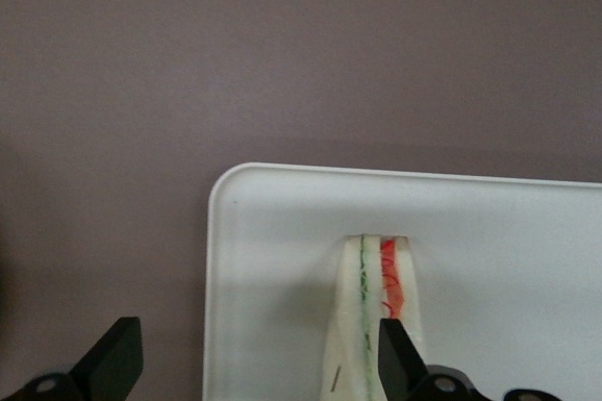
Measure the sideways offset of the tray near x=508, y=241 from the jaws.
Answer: It comes to 17.9cm right.
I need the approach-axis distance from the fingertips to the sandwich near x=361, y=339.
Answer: 9.6cm or so.
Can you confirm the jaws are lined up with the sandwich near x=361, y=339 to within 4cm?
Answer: No.
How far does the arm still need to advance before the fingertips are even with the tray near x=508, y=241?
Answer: 14.6cm from the fingertips.
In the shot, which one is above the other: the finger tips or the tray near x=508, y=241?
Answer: In the shot, the tray near x=508, y=241 is above the finger tips.
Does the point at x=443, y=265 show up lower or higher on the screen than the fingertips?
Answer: In the picture, the point at x=443, y=265 appears higher than the fingertips.
